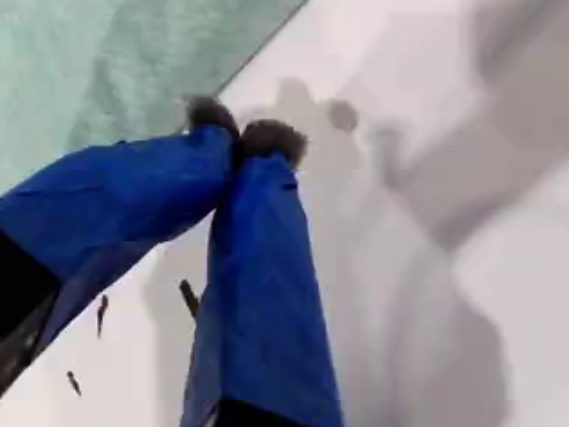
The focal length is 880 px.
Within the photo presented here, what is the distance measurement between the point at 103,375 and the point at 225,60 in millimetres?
98

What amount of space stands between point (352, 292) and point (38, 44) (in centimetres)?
11.8

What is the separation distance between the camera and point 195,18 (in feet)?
0.73

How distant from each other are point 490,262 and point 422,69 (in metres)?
0.05

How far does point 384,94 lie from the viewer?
21.4 centimetres

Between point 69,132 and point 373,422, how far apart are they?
0.12m

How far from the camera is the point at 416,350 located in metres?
0.21

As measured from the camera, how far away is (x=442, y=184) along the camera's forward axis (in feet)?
0.69

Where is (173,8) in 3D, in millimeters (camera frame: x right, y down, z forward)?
(-28, -52, 225)

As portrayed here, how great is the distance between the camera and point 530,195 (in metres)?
0.20

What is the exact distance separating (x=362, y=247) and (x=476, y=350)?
0.117 feet

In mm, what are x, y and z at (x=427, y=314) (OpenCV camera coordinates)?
(34, 24, 211)

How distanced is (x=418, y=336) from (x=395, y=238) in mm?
24

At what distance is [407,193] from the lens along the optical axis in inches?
8.37

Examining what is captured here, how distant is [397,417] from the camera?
8.46 inches

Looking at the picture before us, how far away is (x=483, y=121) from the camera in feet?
0.67

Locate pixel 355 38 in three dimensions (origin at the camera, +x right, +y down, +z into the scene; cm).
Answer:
(1.7, -4.2, 21.7)

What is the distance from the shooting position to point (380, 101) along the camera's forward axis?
215 mm
